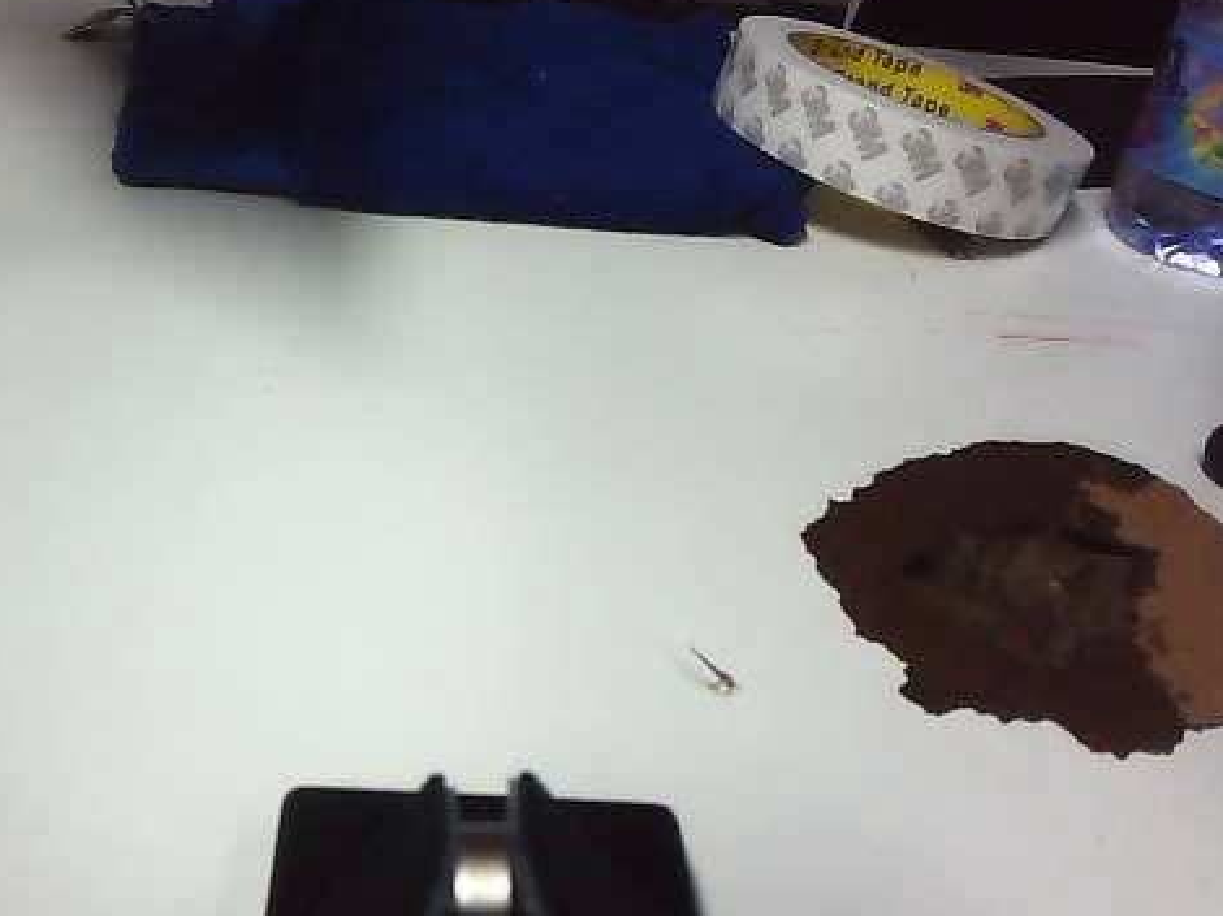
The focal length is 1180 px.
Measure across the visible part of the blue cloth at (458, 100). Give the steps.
Actual span: about 20.7 cm
Edge pixels: (134, 64), (729, 131)
Span in pixels = sqrt((729 - 134)^2 + (131 - 64)^2) = 599 px
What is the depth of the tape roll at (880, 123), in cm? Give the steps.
Actual span: about 11.1 cm
Edge pixels: (728, 60), (1067, 199)
Span in pixels = sqrt((1067 - 728)^2 + (199 - 60)^2) = 366 px
Distance from the camera = focal length * actual span / span in pixels = 1180 * 11.1 / 366 = 35.8 cm
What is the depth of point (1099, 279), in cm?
36.2
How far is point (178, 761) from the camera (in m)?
0.186
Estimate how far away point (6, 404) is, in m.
0.259
